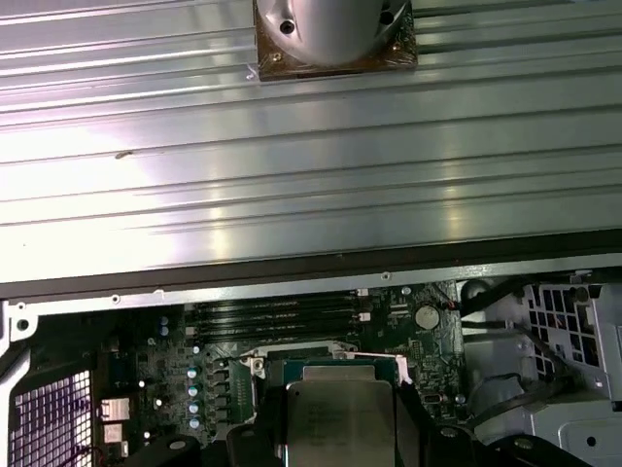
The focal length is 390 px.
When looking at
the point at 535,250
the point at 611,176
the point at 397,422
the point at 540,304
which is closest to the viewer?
the point at 397,422

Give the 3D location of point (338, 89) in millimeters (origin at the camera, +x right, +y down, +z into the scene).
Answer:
(30, -154, 395)

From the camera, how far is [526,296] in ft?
1.114

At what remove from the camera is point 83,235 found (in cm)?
39.0

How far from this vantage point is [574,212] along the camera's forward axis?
0.374 m

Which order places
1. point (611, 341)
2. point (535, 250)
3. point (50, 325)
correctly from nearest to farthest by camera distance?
1. point (535, 250)
2. point (50, 325)
3. point (611, 341)

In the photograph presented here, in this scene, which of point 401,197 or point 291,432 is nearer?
point 291,432

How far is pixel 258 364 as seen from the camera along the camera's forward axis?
33.0 cm

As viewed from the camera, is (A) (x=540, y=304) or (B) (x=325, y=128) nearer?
(A) (x=540, y=304)

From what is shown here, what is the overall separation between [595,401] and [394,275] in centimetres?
17.4

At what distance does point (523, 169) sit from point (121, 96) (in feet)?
1.371

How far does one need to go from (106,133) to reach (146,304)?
279mm

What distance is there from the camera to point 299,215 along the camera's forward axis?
0.384 meters

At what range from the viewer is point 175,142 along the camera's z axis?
395 mm

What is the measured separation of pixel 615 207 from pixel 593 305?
0.177 meters

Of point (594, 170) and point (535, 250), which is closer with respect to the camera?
point (535, 250)

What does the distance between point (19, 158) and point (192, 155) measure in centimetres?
18.5

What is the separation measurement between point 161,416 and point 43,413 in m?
0.101

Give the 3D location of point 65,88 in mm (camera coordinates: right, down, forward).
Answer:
(-259, -161, 405)

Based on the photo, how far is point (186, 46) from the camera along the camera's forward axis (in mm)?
404

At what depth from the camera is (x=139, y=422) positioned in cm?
32.9

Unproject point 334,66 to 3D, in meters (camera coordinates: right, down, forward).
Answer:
(0.025, -0.174, 0.386)

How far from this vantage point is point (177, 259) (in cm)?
38.4
